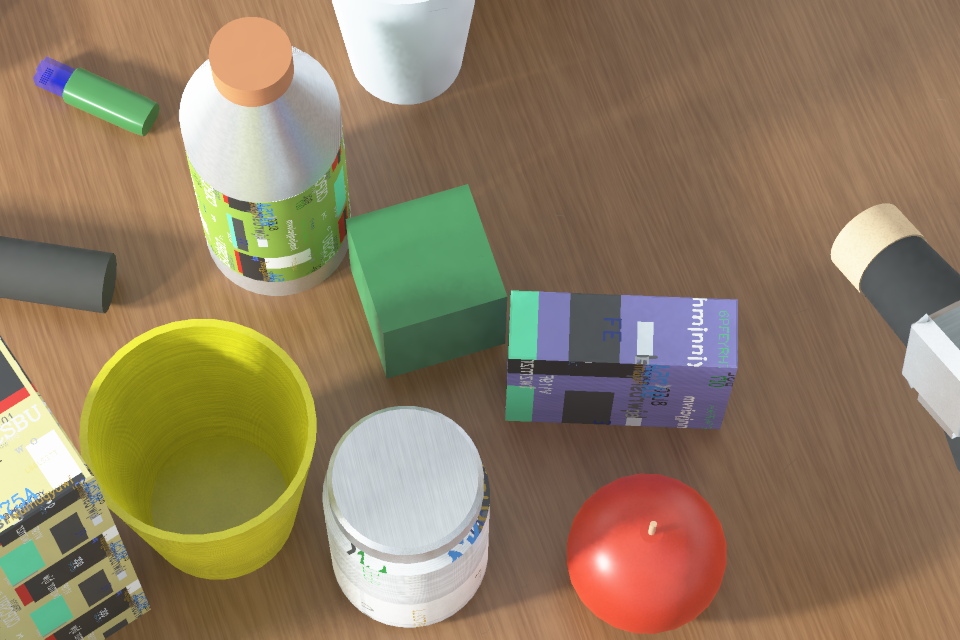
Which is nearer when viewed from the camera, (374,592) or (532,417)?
(374,592)

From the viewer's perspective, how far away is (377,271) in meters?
0.999

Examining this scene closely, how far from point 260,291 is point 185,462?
79 mm

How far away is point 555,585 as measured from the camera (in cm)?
100.5

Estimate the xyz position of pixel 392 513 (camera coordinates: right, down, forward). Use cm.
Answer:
(-3.1, 6.9, 91.3)

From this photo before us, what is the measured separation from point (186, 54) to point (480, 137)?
13.2cm

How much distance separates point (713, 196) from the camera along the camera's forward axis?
106.8cm

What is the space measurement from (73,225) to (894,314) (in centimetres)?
36.1

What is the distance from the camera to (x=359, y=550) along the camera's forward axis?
92.5cm

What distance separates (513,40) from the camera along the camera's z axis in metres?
1.095

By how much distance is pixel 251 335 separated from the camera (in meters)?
0.943

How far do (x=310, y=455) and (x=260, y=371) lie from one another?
5.2 centimetres

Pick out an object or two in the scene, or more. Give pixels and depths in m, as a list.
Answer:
- cup (202, 443): 1.022 m
- box (620, 359): 0.964 m

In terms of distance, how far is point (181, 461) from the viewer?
3.343 ft

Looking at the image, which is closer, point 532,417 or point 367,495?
point 367,495

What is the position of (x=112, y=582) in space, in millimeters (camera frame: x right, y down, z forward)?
(-136, 97, 945)

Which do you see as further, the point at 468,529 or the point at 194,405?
the point at 194,405

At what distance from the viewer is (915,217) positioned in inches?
41.95
